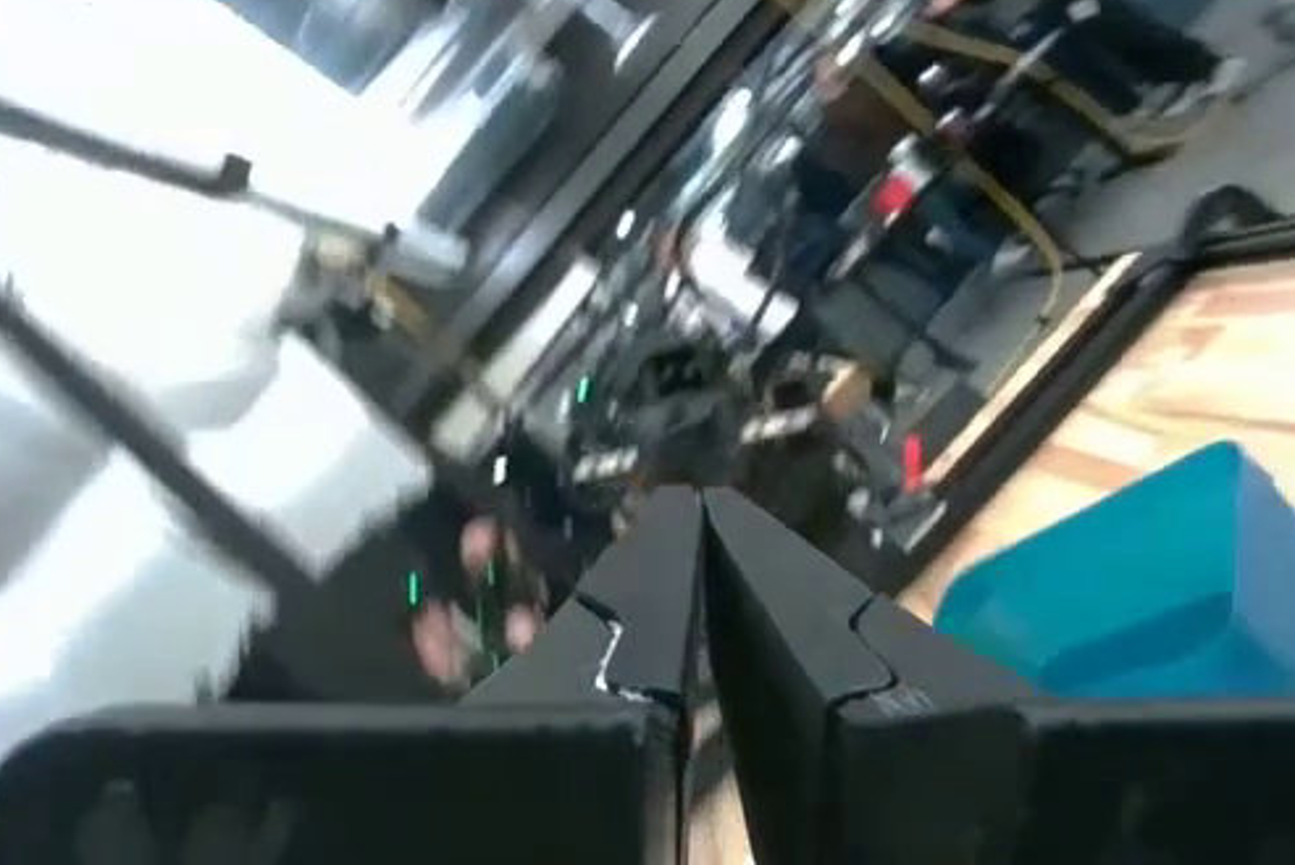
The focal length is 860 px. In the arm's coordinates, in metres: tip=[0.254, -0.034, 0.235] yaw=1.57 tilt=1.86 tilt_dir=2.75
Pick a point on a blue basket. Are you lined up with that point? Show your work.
Blue basket: pixel (1167, 598)
Going straight down, the gripper lands: below the picture
Error right in the picture ≈ 0.125 m
Error up in the picture ≈ 0.330 m
Picture right, in the arm's axes = (cos(yaw), sin(yaw)) = (cos(1.57), sin(1.57)) = (0.001, 1.000)
Picture up, in the arm's axes = (-sin(yaw), cos(yaw)) = (-1.000, 0.001)
Move = error right × picture right + error up × picture up = 0.125 × (0.001, 1.000) + 0.330 × (-1.000, 0.001) = (-0.330, 0.125) m
Goal = tip + move = (0.254, -0.034) + (-0.330, 0.125) = (-0.076, 0.091) m
Distance to move = √((-0.330)² + 0.125²) = 0.353 m
Lined up (within 0.02 m)? 0.353 ≥ 0.02, so no
